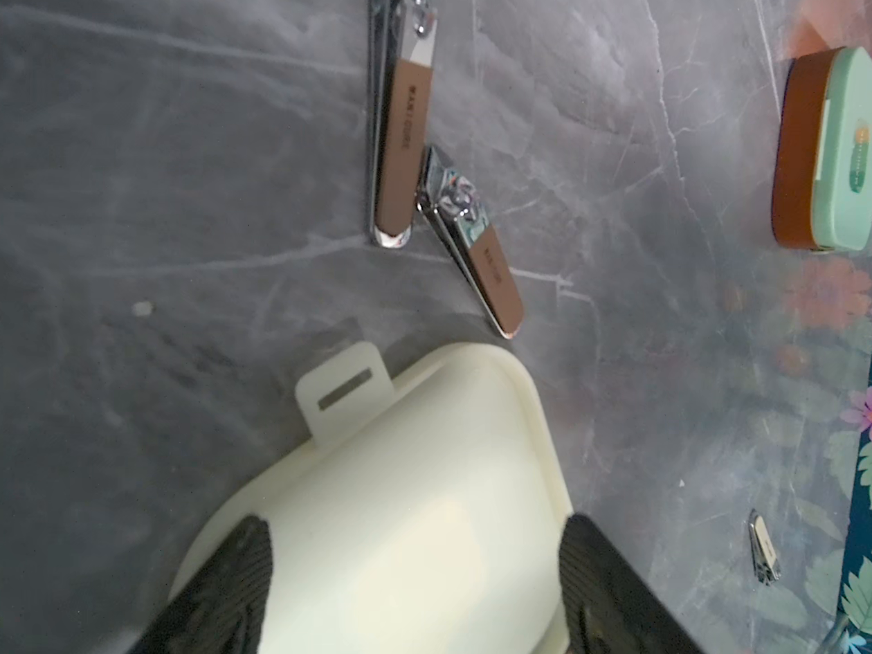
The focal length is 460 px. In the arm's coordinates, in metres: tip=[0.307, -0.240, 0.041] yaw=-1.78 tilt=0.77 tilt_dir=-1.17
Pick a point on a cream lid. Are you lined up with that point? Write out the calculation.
Cream lid: pixel (430, 432)
Going straight down, the gripper lands at: (359, 488)
Gap right in the image ≈ 0.022 m
Gap up in the image ≈ 0.008 m
Image right, in the arm's axes = (cos(yaw), sin(yaw)) = (cos(-1.78), sin(-1.78)) = (-0.208, -0.978)
Image up, in the arm's axes = (-sin(yaw), cos(yaw)) = (0.978, -0.208)
Move = gap right × image right + gap up × image up = 0.022 × (-0.208, -0.978) + 0.008 × (0.978, -0.208) = (0.003, -0.023) m
New position = tip + move = (0.307, -0.240) + (0.003, -0.023) = (0.310, -0.263) m
Distance to move = √(0.003² + (-0.023)²) = 0.023 m
Lined up (within 0.02 m)? 0.023 ≥ 0.02, so no
